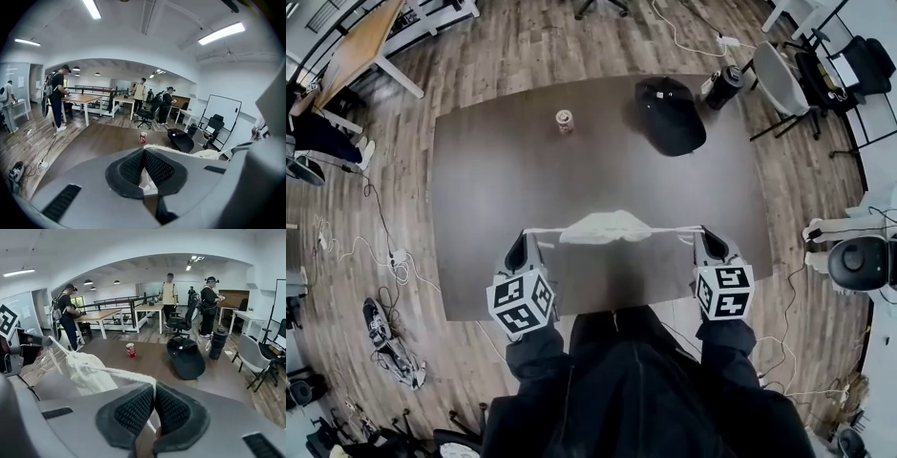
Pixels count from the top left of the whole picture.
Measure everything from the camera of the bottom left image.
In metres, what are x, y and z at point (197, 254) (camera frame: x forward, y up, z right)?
(1.362, 2.087, 1.219)

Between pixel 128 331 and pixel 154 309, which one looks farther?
pixel 128 331

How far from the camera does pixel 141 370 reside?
518mm

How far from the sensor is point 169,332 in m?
2.601

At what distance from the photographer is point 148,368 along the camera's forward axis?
1.737 feet

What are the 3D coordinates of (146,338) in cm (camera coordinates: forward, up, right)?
(242.3, 12.0, 9.4)

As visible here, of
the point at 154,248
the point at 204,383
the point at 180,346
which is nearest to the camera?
the point at 204,383

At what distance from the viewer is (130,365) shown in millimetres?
564

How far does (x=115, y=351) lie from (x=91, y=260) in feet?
10.748

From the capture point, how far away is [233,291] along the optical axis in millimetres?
2224

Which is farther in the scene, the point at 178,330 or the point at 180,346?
the point at 178,330

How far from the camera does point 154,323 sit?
11.275 feet

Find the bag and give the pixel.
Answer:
(86, 368)

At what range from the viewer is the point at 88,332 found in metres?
2.918

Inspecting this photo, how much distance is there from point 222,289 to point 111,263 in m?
4.627

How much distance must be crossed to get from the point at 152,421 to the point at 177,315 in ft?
7.674

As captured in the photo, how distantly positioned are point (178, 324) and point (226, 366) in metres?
1.605

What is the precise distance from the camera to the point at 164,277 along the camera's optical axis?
421.3 centimetres
